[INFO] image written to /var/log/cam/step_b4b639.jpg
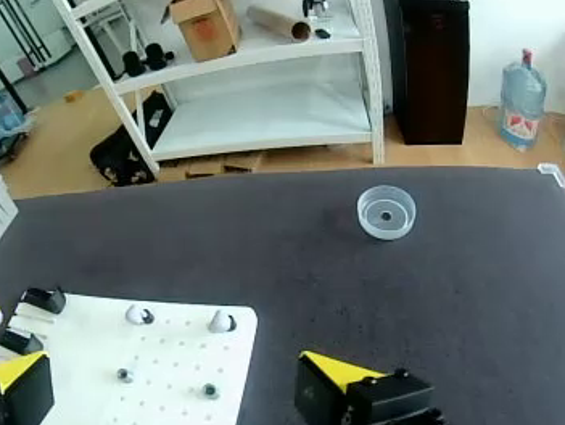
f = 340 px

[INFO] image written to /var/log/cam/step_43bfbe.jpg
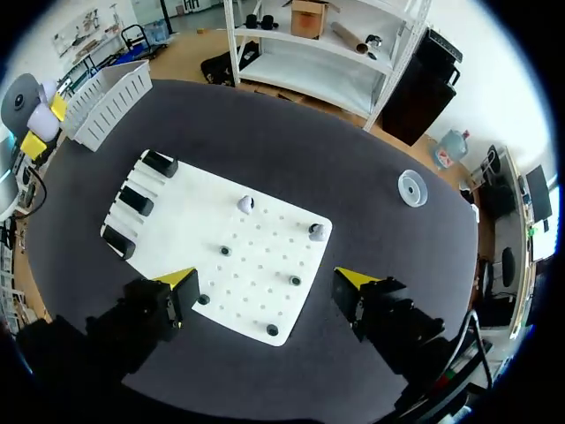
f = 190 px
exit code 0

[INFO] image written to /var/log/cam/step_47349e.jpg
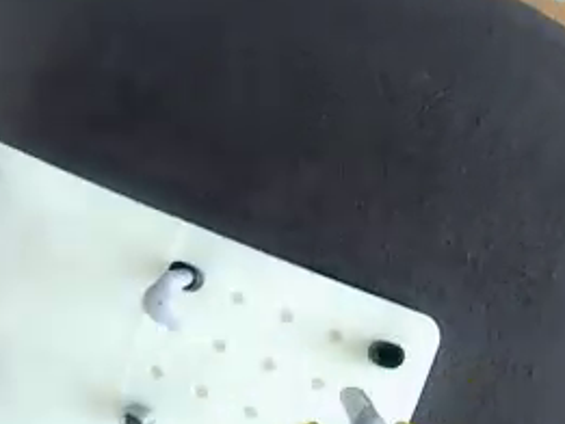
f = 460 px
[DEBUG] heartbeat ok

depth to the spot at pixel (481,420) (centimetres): 17
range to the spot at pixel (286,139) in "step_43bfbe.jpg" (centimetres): 26
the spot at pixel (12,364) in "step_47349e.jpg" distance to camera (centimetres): 17
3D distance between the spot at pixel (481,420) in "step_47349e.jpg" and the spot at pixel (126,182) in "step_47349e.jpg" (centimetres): 18
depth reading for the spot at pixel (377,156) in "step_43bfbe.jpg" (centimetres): 26
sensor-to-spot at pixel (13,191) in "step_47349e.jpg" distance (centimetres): 19
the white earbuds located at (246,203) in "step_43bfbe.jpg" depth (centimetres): 18
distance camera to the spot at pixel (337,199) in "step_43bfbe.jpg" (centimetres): 23
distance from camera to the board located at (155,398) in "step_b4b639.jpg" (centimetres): 23
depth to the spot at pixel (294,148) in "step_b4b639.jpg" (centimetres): 172
